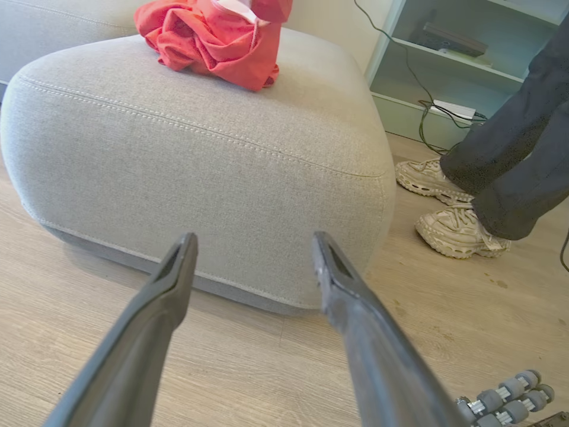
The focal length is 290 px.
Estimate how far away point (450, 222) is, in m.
0.779
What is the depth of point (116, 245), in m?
0.448
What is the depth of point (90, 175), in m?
0.381
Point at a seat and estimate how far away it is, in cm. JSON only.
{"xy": [195, 161], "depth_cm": 34.8}
